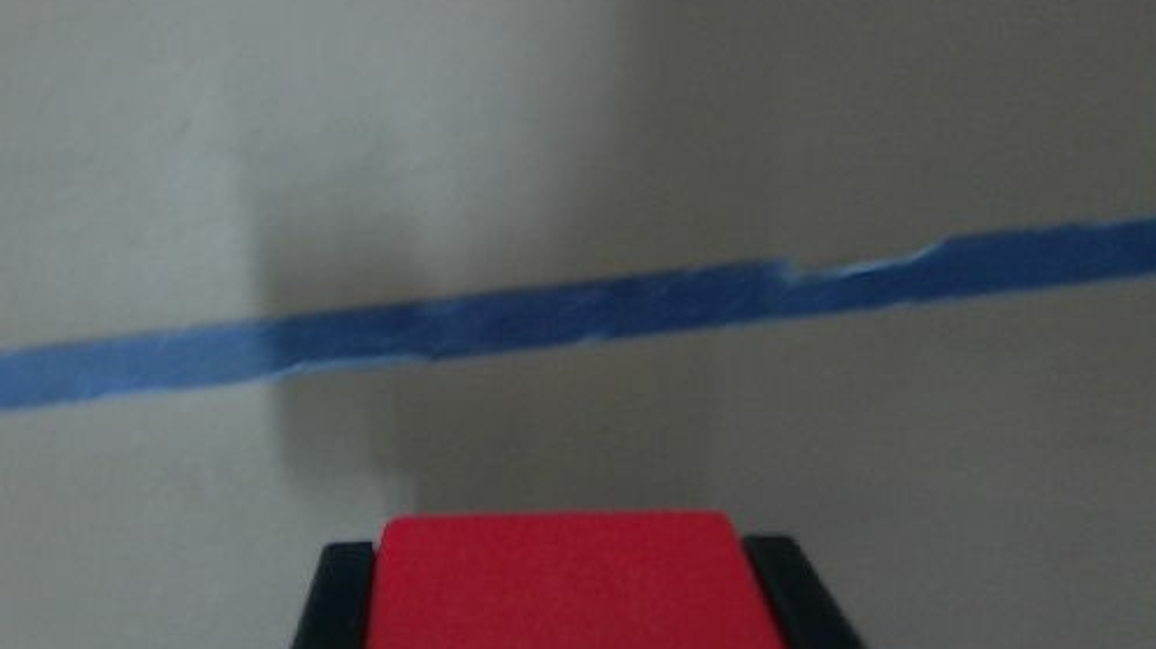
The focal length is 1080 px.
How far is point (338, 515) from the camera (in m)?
0.195
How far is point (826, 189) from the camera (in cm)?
18.3
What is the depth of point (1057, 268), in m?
0.186
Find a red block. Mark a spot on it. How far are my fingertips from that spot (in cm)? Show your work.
Where the fingertips would meet: at (555, 598), depth ≈ 16.0 cm
Red block: at (554, 638), depth ≈ 12.0 cm
Ahead = object depth − fingertip depth = 12.0 − 16.0 = -4.0 cm
Right of the fingertips ≈ -0.3 cm
Down from the fingertips ≈ -1.0 cm
Distance = √(ahead² + right² + down²) = √((-4.0)² + (-0.3)² + (-1.0)²) = 4.1 cm
